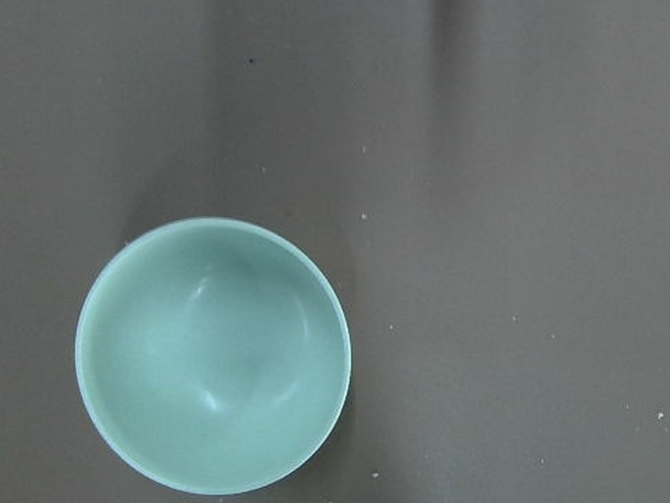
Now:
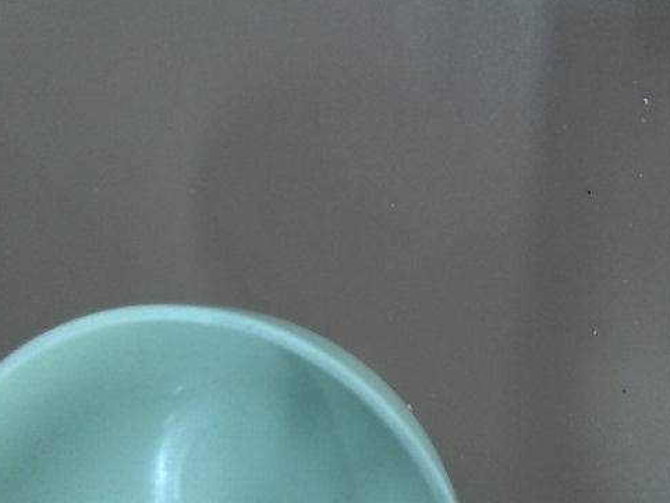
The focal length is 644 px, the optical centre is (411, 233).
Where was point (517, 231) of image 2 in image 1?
[199, 95]
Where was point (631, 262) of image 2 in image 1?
[286, 113]
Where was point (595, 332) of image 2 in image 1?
[264, 169]
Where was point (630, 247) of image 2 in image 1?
[284, 102]
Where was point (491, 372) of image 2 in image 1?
[188, 208]
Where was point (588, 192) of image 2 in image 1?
[251, 62]
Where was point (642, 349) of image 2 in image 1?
[299, 178]
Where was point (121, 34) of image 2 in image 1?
out of view
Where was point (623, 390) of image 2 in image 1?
[288, 212]
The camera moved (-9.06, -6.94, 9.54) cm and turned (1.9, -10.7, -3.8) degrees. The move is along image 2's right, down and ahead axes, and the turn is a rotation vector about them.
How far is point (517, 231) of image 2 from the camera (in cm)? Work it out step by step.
In image 1: (199, 95)
Lens distortion: small
Corrected for the turn = (199, 95) rotated by (-1.9, 10.7, 3.8) degrees = (335, 113)
Shift in x = 335 − 517 = -182 px
Pixels from centre = 335 − 411 = -76 px
Depth = (focal length × move right − pixels from centre × move ahead) / shift = (644 × (-9.06) − (-76) × 9.54) / (-182) = (-5834.64 − (-725.04)) / (-182) = -5109.6 / (-182) = 28.1 cm
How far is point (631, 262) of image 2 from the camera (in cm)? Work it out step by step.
In image 1: (286, 113)
Lens distortion: small
Corrected for the turn = (286, 113) rotated by (-1.9, 10.7, 3.8) degrees = (415, 133)
Shift in x = 415 − 631 = -216 px
Pixels from centre = 415 − 411 = 4 px
Depth = (focal length × move right − pixels from centre × move ahead) / shift = (644 × (-9.06) − 4 × 9.54) / (-216) = (-5834.64 − 38.16) / (-216) = -5872.8 / (-216) = 27.2 cm
